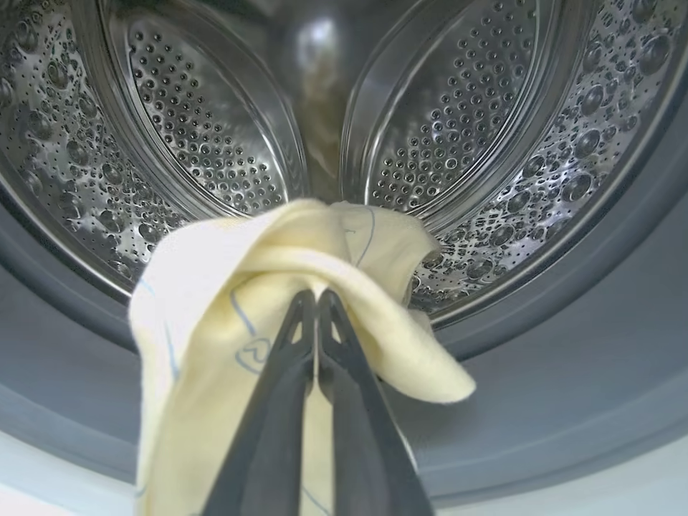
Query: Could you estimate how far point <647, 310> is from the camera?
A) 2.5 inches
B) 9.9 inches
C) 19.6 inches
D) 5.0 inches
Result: D
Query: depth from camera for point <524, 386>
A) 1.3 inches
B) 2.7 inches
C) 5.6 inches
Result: C
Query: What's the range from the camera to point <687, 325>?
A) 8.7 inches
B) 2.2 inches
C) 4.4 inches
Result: C
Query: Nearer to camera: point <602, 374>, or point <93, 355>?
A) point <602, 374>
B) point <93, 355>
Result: A
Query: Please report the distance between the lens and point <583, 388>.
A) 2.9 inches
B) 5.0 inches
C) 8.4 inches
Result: B
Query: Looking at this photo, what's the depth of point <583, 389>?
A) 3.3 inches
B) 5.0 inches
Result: B
